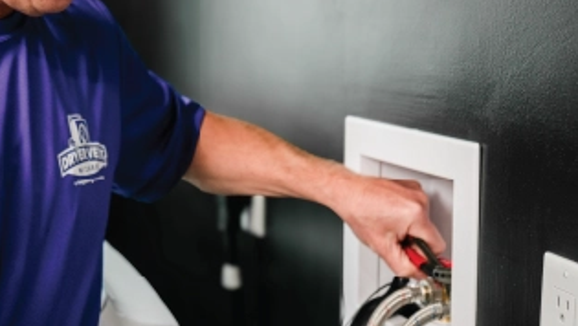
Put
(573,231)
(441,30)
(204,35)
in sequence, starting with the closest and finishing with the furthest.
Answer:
(573,231) < (441,30) < (204,35)

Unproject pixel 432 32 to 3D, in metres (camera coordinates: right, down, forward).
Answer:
(0.16, -0.15, 1.14)

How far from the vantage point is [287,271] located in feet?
5.44

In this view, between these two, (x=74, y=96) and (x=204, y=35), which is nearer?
(x=74, y=96)

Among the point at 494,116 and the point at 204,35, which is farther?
the point at 204,35

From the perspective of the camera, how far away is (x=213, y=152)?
4.65ft

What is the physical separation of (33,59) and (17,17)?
2.2 inches

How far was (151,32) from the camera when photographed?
2.33 metres

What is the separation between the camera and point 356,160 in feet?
4.38

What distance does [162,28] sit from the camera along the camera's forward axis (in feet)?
7.33

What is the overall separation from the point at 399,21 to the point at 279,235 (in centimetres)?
58

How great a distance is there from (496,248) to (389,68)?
0.98 feet

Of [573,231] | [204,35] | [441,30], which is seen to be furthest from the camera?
[204,35]

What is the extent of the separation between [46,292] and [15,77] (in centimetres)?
27

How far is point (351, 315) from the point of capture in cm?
126

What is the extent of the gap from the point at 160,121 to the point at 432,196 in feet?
1.38

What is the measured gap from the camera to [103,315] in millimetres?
1670

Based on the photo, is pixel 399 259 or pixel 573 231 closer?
pixel 573 231

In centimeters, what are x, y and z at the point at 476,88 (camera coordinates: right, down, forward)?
(20, -8, 106)

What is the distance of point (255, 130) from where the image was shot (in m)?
1.40

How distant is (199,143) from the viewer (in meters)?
1.43

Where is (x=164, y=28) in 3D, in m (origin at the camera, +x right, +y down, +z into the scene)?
(-0.29, -0.31, 2.22)

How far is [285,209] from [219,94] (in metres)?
0.36
